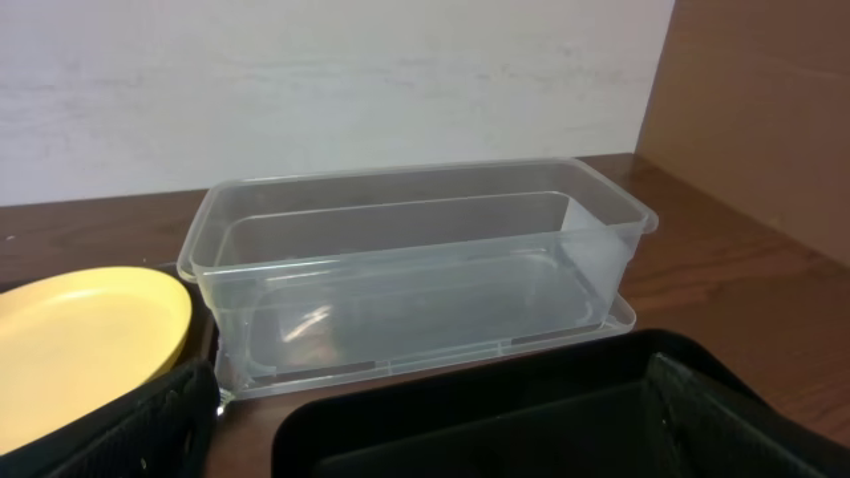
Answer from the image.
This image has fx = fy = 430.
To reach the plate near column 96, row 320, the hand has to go left.
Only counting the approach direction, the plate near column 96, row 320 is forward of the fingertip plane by 8 in.
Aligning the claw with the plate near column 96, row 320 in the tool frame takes 10 in left and 5 in down.
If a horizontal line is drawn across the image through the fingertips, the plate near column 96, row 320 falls above it.
